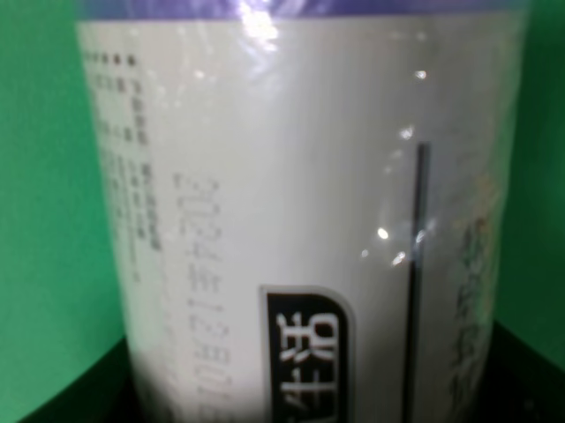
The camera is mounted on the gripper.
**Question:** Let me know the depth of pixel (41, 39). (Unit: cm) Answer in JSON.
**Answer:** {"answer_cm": 12.1}

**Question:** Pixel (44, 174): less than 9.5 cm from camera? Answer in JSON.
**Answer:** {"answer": false}

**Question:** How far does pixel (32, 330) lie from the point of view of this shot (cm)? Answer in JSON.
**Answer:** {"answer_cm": 14.3}

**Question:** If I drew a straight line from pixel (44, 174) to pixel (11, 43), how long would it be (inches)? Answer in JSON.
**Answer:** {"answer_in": 1.2}

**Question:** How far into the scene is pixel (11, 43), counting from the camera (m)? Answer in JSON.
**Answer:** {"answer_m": 0.121}

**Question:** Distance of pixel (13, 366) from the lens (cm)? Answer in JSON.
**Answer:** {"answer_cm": 14.6}

